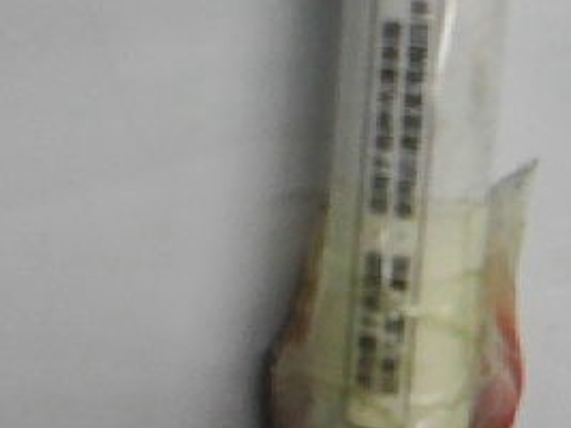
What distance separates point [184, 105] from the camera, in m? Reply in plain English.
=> In this image, the depth of point [184, 105] is roughly 0.103 meters.
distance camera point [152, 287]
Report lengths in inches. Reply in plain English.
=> Point [152, 287] appears at a camera distance of 4.2 inches.
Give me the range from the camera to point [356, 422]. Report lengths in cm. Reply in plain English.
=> In this image, the depth of point [356, 422] is roughly 9.7 centimeters.
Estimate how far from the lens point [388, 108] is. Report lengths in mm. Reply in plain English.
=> The distance between the lens and point [388, 108] is 94 millimeters.
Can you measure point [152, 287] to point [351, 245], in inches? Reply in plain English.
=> The direct distance between point [152, 287] and point [351, 245] works out to 0.9 inches.
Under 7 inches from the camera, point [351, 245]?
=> Yep.
